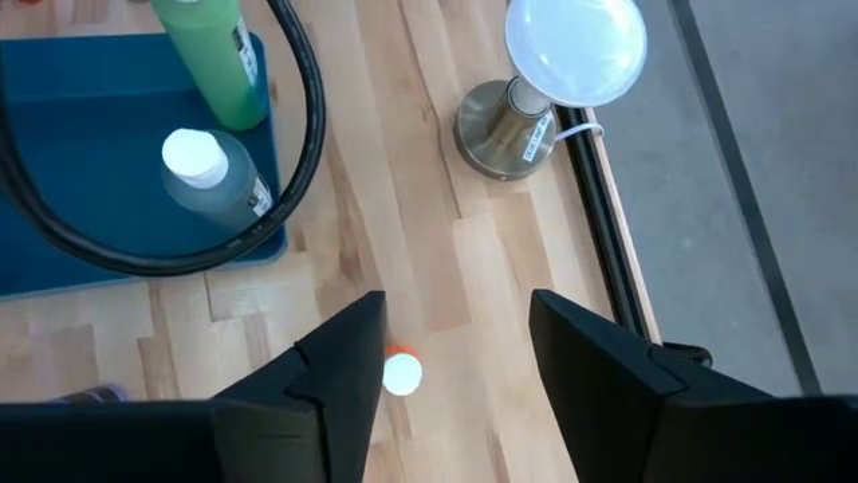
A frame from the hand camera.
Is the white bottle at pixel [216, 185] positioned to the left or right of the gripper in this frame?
Left
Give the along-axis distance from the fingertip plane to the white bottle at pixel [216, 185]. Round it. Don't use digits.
Fourteen centimetres
